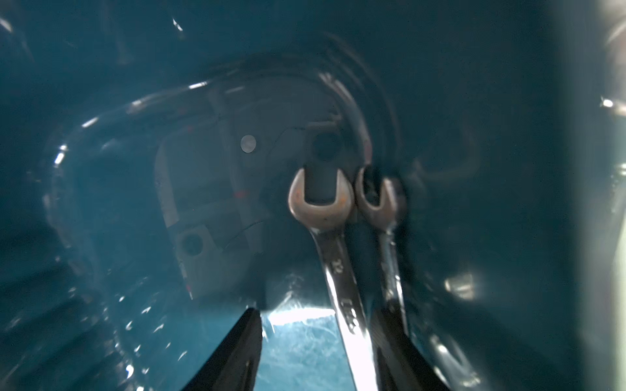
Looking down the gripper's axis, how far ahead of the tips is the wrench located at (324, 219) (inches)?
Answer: About 0.4 in
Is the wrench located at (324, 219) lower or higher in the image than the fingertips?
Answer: Higher
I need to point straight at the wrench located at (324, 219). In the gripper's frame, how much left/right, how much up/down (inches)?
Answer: Right 0.2 in, up 1.6 in
